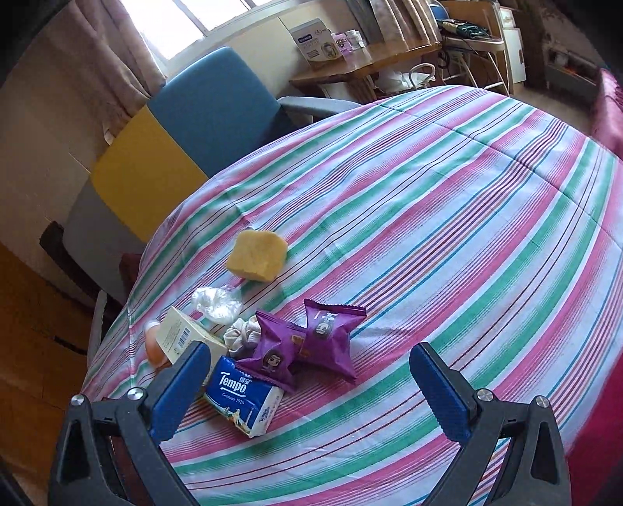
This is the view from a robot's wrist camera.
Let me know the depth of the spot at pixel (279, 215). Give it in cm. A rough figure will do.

33 cm

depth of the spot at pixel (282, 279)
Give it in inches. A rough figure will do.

11 in

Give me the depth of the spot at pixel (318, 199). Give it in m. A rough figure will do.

0.31 m

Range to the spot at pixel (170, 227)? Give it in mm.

403 mm

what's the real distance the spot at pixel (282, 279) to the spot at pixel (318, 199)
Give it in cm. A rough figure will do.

12 cm

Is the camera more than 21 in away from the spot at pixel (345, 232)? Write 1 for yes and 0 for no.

0

